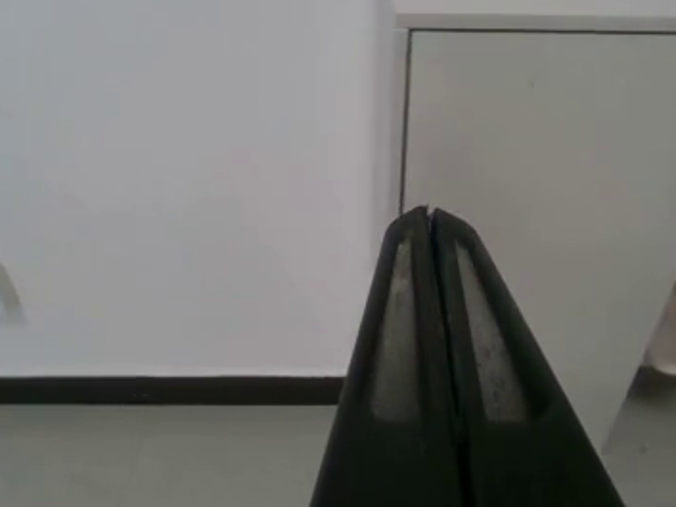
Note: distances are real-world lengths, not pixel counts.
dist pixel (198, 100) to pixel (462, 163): 0.42 meters
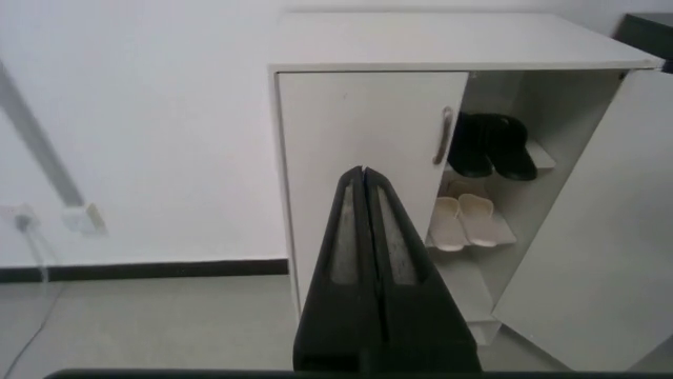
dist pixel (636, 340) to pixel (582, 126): 0.46 meters
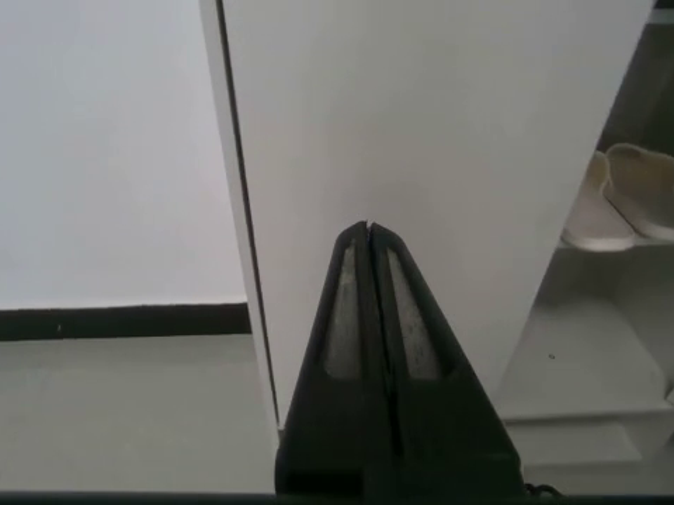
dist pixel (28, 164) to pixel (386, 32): 0.57 meters
